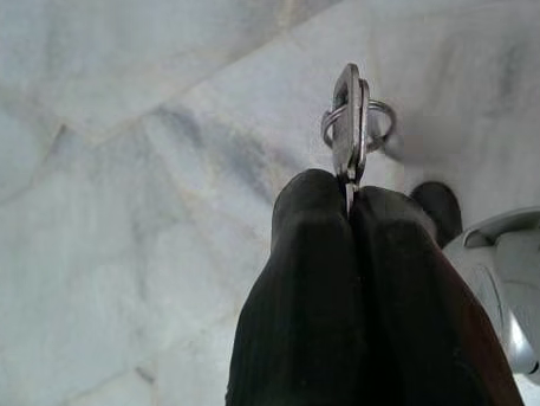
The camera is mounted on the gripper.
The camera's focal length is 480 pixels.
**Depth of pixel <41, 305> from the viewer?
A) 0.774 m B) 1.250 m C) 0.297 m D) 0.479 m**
A)

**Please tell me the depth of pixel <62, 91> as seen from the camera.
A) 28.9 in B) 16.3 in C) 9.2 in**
A)

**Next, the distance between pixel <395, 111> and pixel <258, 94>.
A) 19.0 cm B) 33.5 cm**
A)

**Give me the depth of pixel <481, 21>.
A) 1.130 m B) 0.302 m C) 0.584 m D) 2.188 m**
C)

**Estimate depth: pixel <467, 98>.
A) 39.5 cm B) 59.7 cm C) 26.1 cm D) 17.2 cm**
B)

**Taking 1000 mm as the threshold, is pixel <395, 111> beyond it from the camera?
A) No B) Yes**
A)

